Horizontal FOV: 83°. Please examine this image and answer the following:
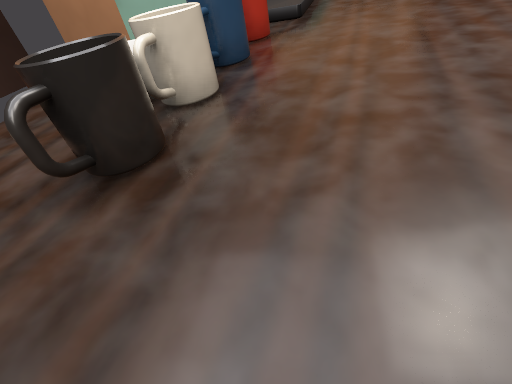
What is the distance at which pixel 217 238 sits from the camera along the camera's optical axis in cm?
17.1

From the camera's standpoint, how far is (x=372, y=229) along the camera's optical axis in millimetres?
156

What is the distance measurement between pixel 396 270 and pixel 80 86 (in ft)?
0.74

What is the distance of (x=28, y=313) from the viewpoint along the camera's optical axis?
154 mm

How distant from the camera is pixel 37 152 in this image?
193 millimetres

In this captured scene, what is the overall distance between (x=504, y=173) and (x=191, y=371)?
7.81 inches

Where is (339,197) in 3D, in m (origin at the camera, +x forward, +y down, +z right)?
(0.180, 0.003, 0.052)

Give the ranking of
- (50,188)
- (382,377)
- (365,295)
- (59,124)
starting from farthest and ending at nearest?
(50,188)
(59,124)
(365,295)
(382,377)

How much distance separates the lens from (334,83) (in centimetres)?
32.3

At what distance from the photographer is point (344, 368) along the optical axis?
10.8 centimetres

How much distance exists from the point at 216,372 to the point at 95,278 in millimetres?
92

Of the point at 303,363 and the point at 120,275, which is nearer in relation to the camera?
the point at 303,363

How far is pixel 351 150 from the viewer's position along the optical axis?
0.22 m

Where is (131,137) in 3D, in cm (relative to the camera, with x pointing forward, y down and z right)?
(23.4, -4.4, -10.0)

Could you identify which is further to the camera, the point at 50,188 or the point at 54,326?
the point at 50,188

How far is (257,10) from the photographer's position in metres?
0.52

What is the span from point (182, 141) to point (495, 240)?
0.24 meters

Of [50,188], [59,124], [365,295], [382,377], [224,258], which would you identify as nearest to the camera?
[382,377]

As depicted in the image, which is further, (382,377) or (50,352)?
(50,352)

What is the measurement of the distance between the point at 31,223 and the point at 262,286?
0.19 meters

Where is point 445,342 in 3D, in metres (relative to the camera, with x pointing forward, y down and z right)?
(0.109, 0.056, 0.071)

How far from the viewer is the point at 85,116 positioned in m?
0.21

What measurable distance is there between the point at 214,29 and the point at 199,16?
0.11m
